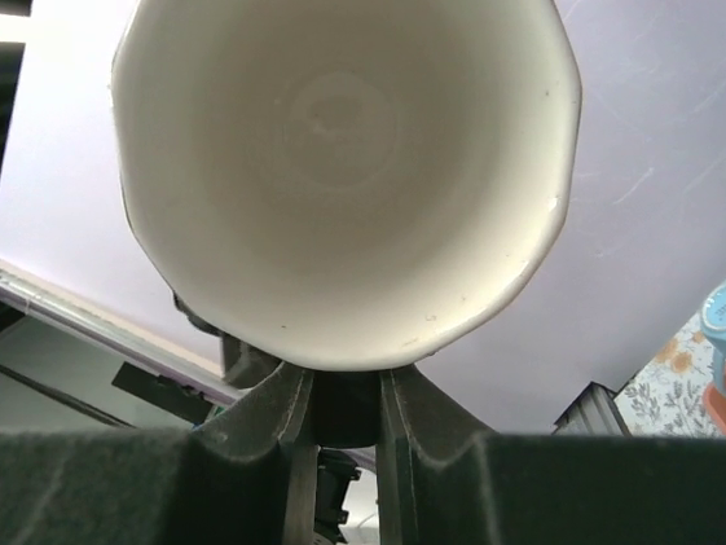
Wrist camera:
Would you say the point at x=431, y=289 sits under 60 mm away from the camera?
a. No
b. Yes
a. No

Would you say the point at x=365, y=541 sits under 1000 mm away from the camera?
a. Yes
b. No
a. Yes

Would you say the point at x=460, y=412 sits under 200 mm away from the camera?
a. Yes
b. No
a. Yes

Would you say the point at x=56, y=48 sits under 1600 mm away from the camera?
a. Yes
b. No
a. Yes

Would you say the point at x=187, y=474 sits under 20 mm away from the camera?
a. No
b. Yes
a. No

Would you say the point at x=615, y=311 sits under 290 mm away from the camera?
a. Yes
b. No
b. No

